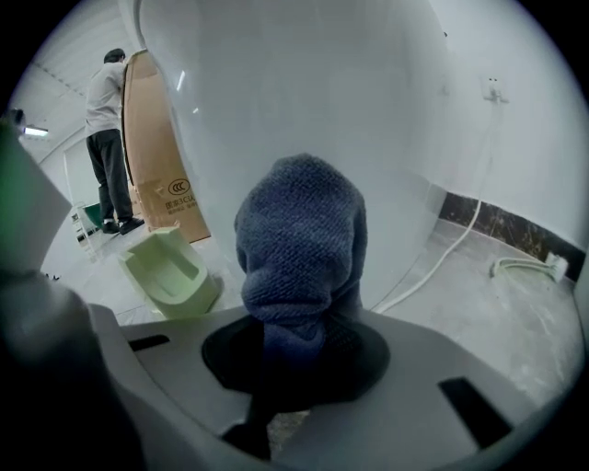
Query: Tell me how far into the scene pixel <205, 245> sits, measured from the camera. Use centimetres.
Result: I'd estimate 36.4 centimetres.
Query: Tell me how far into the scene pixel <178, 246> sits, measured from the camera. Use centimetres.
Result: I'd estimate 16.9 centimetres.
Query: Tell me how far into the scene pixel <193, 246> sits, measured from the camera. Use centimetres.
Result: I'd estimate 35.9 centimetres.
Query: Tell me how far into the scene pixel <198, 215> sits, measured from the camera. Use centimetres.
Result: I'd estimate 36.3 centimetres.
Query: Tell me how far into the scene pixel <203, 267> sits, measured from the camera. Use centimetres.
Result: I'd estimate 18.3 centimetres.
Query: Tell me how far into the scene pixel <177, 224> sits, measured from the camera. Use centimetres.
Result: I'd estimate 33.5 centimetres.
